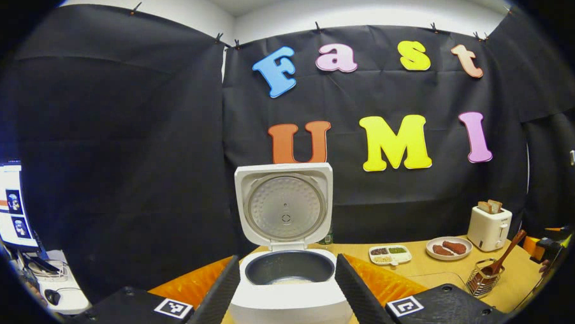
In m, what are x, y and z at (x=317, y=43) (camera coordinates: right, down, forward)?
(0.167, -0.800, 1.004)

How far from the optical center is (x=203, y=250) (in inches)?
33.94

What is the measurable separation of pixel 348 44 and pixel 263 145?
0.828 m

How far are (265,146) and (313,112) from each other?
317 mm

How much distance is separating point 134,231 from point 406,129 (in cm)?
133.4

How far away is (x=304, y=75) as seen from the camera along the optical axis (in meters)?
1.026

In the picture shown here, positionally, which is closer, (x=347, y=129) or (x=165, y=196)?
(x=165, y=196)

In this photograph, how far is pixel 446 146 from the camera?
2.493 feet

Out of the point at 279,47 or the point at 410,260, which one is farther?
the point at 279,47

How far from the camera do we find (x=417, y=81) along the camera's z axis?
2.732 feet

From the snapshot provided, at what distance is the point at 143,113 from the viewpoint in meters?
0.690

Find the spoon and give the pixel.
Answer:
[503, 254]

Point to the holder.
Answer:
(482, 279)

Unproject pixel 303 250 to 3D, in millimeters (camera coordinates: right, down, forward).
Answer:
(40, 251, 464)

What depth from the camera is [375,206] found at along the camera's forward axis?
2.831ft

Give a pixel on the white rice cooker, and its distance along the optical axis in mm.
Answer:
[290, 307], 204 mm

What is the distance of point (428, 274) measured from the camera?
41.5cm

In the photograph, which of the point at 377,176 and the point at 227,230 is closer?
the point at 377,176

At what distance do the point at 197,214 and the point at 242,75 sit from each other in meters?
0.927

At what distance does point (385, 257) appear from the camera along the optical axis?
58.9 cm
